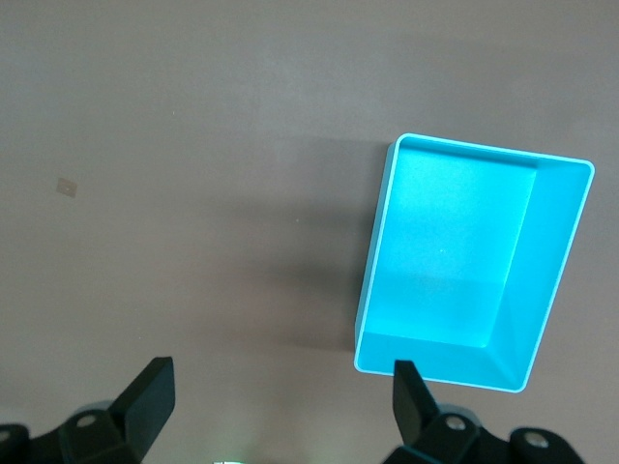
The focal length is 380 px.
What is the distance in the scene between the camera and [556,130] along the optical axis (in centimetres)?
52.5

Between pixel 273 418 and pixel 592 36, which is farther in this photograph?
pixel 273 418

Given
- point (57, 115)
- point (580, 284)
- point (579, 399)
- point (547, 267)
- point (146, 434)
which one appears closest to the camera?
point (146, 434)

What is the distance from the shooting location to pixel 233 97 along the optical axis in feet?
1.720

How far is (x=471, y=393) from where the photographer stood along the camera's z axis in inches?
24.74

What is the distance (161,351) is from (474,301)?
518 mm

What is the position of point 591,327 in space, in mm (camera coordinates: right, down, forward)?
(448, 150, 594)

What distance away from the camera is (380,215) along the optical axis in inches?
19.46

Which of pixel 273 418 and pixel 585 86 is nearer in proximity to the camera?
pixel 585 86

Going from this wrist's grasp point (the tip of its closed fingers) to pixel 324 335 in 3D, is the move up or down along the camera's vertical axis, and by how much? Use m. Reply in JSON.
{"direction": "down", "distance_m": 0.107}

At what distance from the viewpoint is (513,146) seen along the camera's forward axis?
532 millimetres

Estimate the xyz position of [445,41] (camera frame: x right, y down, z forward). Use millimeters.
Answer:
(180, -260, 502)

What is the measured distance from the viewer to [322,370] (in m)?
0.624

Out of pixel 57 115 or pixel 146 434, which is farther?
pixel 57 115

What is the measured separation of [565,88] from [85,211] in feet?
2.356

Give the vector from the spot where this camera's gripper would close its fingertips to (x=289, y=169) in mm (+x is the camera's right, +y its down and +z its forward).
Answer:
(-22, -153, 383)

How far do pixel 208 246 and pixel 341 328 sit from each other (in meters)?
0.248

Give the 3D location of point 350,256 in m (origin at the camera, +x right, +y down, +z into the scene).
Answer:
(0.059, 0.036, 0.576)

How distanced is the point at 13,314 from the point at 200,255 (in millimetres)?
337

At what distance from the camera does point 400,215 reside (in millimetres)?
558

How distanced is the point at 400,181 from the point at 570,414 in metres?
0.503

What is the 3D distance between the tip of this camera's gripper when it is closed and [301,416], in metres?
0.547

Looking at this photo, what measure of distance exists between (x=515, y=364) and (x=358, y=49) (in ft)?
1.619

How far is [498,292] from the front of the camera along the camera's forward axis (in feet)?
1.915

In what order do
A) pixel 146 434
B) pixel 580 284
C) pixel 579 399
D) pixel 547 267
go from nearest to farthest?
pixel 146 434
pixel 547 267
pixel 580 284
pixel 579 399

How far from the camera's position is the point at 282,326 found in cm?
60.6

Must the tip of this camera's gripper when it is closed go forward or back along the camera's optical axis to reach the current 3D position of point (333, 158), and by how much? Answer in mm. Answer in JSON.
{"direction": "forward", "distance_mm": 377}
